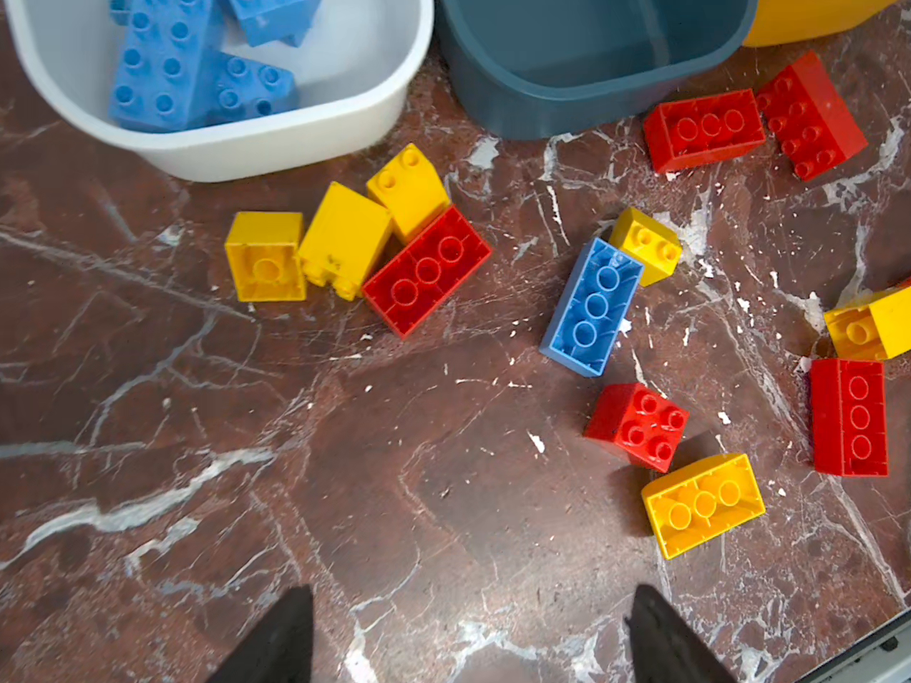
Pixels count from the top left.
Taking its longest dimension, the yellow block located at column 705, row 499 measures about 6.3 cm.
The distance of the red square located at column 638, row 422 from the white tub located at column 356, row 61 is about 23.6 cm.
